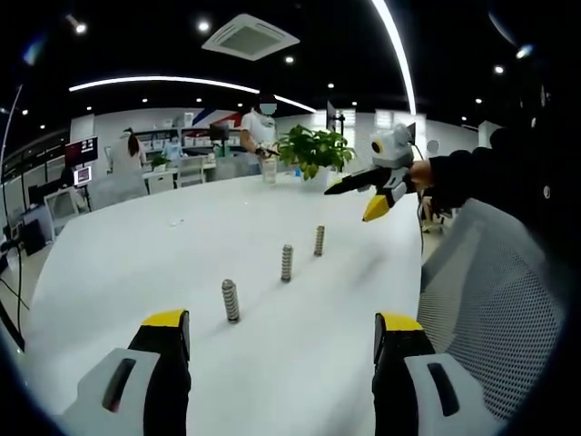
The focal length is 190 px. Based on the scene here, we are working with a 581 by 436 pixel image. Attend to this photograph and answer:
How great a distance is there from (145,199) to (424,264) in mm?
1138

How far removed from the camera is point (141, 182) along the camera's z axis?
4.302 feet

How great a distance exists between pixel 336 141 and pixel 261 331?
87.4 centimetres

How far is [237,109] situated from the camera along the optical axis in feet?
17.408

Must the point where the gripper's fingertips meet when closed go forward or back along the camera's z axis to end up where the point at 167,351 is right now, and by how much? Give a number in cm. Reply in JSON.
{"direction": "back", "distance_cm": 5.6}

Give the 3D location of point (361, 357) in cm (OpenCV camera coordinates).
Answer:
(7.8, 13.8, 15.4)

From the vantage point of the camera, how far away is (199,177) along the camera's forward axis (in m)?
2.864

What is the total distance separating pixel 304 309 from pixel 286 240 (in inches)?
8.10

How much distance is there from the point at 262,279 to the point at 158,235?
32.1 cm

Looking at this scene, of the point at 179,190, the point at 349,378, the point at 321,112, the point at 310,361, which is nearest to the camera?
the point at 349,378

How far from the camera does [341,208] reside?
668 millimetres

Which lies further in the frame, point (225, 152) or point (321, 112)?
point (321, 112)

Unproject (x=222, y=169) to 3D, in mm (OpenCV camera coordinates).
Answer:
(-1102, -952, 3083)

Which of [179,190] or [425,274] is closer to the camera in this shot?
[425,274]

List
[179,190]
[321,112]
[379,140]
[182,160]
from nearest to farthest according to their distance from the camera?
[379,140] < [179,190] < [182,160] < [321,112]

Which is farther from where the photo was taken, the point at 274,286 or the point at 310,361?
the point at 274,286

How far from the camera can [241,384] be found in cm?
12.6

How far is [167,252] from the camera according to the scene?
0.342 metres

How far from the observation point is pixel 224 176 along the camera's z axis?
10.277 feet

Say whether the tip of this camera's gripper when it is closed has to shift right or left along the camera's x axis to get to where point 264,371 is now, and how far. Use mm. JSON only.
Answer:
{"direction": "left", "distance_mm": 25}

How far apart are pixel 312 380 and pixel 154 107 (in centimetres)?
617.8

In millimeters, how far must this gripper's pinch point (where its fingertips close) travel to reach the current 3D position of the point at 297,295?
144

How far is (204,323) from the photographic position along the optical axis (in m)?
0.192

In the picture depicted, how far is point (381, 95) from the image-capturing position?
373.6 centimetres

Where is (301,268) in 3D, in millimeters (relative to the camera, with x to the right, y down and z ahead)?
(25, 73, 317)

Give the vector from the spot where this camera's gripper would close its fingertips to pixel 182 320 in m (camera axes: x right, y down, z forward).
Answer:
(-0.061, -0.006, -0.031)

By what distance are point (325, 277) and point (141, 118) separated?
19.847 ft
